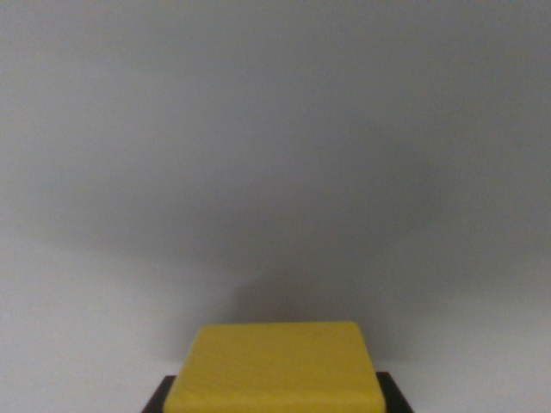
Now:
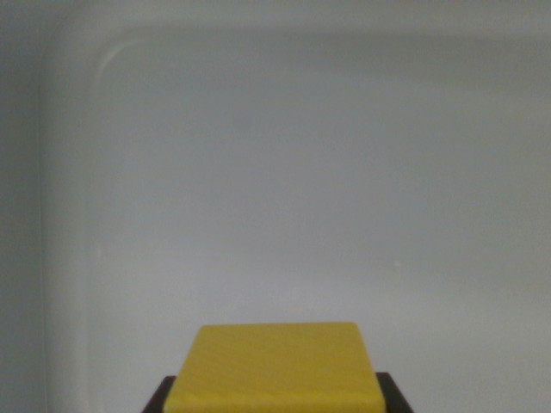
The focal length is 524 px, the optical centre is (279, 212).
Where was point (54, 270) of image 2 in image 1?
out of view
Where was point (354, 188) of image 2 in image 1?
[482, 211]
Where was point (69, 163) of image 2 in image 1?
out of view
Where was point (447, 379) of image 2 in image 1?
out of view
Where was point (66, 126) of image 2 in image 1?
out of view
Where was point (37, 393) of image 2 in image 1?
out of view
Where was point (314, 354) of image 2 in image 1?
moved
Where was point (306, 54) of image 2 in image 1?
out of view
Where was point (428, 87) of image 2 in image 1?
out of view
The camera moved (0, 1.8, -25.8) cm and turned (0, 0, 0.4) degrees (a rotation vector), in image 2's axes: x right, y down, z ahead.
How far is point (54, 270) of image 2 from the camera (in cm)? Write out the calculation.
Same point in image 1: out of view, so can't triangulate
Depth: about 41.6 cm
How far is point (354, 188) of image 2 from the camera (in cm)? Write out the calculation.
Same point in image 1: (482, 211)
Lens distortion: small
Corrected for the turn = (482, 211) rotated by (0, 0, -0.4) degrees = (482, 210)
Shift in x = 482 - 354 = 128 px
Pixels from centre = 482 - 279 = 203 px
Depth = (focal length * move right - pixels from centre * move ahead) / shift = (524 * 0 - 203 * (-25.8)) / 128 = (0 - (-5237.4)) / 128 = 5237.4 / 128 = 40.9 cm
